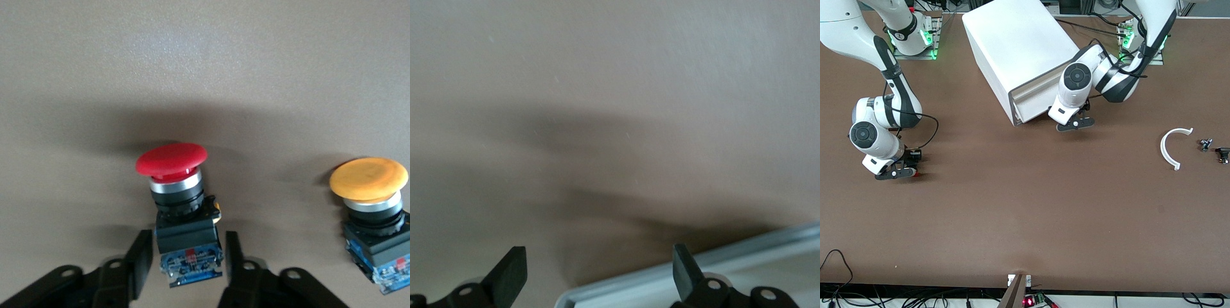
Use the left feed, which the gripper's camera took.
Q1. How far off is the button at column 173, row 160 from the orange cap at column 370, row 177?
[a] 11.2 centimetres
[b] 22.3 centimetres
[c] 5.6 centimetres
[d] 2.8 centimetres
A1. [a] 11.2 centimetres

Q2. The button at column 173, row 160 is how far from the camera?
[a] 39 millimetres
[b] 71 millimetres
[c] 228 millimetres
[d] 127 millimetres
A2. [d] 127 millimetres

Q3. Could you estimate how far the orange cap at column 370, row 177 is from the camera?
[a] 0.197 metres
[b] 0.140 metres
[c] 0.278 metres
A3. [b] 0.140 metres

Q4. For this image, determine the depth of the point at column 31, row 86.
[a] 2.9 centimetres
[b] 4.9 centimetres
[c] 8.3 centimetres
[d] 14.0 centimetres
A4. [d] 14.0 centimetres

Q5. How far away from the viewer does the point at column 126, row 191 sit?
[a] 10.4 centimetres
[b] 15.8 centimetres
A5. [b] 15.8 centimetres

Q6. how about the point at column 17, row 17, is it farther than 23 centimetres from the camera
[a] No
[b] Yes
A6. [a] No

